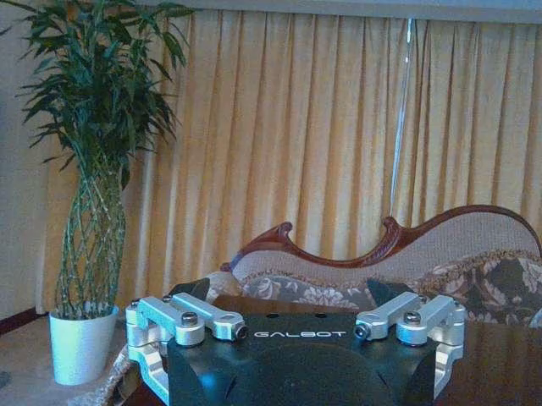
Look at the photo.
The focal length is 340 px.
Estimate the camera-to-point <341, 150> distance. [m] 2.33
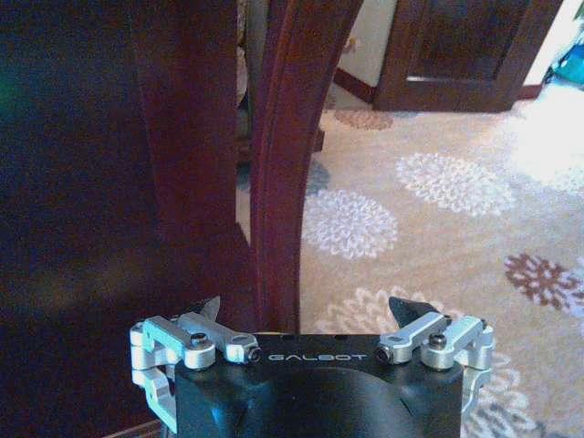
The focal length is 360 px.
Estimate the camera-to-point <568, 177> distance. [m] 1.46
